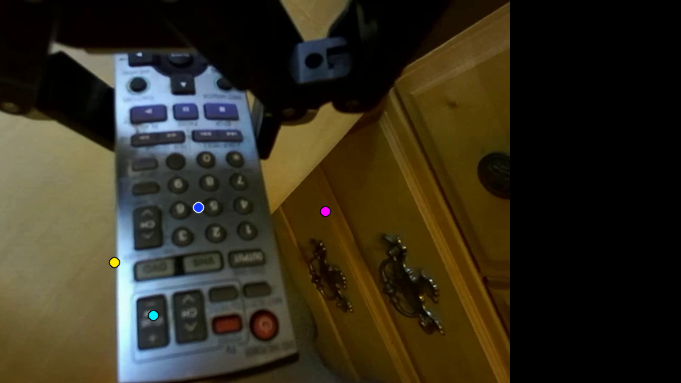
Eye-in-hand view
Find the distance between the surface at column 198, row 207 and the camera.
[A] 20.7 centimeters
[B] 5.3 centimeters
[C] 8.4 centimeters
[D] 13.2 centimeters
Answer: [D]
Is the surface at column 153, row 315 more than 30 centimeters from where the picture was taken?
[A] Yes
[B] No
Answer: [B]
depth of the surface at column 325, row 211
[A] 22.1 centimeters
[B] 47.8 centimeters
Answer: [B]
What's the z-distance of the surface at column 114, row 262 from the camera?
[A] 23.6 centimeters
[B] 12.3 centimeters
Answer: [A]
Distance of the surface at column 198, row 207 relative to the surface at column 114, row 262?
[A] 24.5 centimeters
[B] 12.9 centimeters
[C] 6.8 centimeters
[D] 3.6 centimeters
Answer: [B]
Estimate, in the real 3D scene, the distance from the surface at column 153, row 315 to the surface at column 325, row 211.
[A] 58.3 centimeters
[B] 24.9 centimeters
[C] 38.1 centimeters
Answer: [C]
